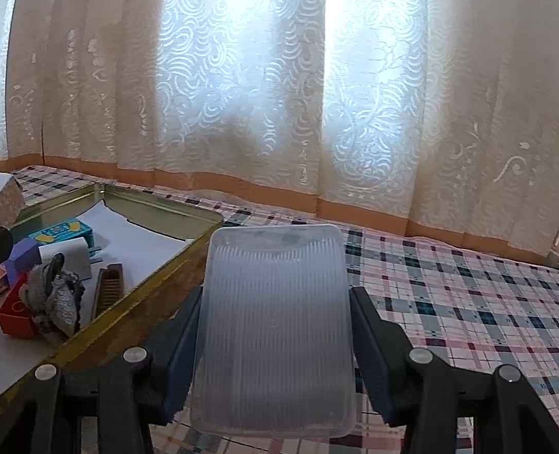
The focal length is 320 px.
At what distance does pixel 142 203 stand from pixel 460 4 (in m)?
0.525

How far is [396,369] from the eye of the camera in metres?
0.072

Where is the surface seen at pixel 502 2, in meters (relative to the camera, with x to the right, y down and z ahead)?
(0.334, -0.326, 0.290)

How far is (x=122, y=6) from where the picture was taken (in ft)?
1.279

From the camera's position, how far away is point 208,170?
0.520 metres

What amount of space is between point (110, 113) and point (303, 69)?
0.356 meters

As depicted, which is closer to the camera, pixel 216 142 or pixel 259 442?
pixel 259 442

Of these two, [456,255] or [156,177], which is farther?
[156,177]

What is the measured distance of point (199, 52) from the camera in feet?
1.406

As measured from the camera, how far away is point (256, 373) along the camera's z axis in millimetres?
94

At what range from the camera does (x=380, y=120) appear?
409 mm

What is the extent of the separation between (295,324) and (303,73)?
1.252 ft

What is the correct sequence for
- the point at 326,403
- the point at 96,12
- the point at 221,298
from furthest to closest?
the point at 96,12, the point at 221,298, the point at 326,403

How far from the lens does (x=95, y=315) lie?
0.201 m

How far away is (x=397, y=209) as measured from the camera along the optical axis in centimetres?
46.3

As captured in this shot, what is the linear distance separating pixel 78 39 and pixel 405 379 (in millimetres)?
670

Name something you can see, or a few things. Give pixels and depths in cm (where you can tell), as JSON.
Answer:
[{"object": "checked cloth", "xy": [504, 321], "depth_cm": 28.6}, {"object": "clear plastic tub", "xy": [272, 326]}]

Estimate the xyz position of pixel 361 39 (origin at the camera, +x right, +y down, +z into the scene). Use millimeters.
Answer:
(114, -255, 370)
